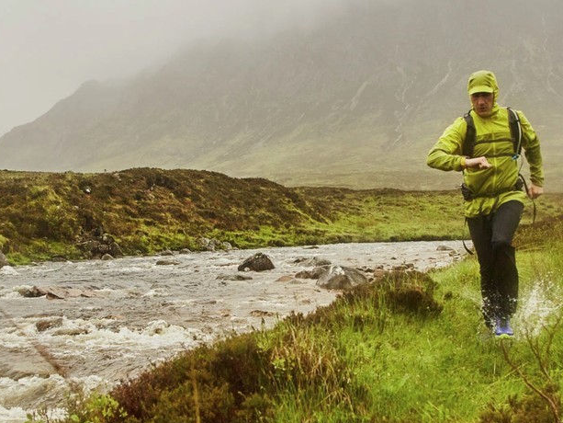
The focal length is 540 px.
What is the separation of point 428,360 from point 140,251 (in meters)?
28.0

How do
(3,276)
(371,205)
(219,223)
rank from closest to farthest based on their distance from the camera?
(3,276) < (219,223) < (371,205)

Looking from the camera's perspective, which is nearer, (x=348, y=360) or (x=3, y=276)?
(x=348, y=360)

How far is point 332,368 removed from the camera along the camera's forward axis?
191 inches

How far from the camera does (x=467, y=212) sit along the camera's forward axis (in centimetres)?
705

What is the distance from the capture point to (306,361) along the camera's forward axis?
4982 mm

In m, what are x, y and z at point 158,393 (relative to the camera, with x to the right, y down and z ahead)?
(-1.07, 1.58, 4.85)

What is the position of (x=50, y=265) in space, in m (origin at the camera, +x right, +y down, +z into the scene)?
(-10.73, 2.49, 25.98)

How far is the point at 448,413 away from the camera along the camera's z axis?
418 centimetres

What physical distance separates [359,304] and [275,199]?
4080 centimetres

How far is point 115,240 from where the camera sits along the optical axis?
31.9 metres

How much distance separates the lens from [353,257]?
27.5 metres

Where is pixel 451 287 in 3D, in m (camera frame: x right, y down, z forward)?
(3.28, 1.46, 10.31)

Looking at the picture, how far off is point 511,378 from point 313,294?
35.2 ft

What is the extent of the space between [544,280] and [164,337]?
7.02 m

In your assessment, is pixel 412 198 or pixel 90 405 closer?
pixel 90 405

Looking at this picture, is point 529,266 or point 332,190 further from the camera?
point 332,190

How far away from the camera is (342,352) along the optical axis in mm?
5555

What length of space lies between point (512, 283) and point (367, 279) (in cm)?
1073

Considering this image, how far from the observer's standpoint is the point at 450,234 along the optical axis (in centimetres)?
4536

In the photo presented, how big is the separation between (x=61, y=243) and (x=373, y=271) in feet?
60.4

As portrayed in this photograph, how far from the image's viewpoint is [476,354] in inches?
226

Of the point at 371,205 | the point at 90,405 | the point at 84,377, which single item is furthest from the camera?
the point at 371,205
